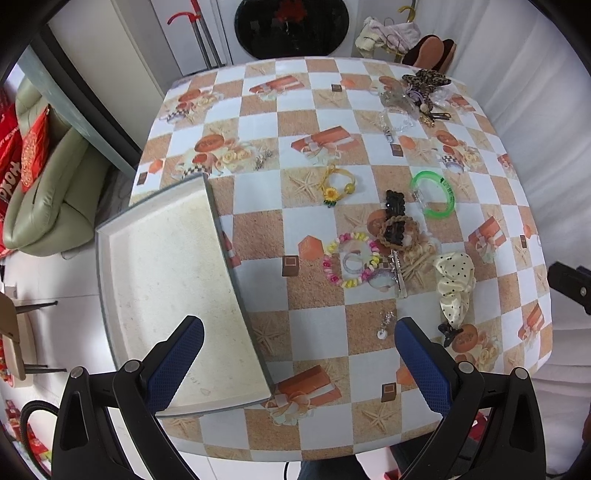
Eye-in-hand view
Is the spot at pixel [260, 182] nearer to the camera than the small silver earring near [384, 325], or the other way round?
the small silver earring near [384, 325]
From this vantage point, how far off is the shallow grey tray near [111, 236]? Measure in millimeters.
286 millimeters
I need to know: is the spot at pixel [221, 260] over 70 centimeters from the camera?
no
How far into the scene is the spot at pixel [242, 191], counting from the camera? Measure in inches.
11.8 inches
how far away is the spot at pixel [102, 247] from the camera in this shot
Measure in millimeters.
265 millimeters
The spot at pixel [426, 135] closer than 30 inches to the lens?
yes
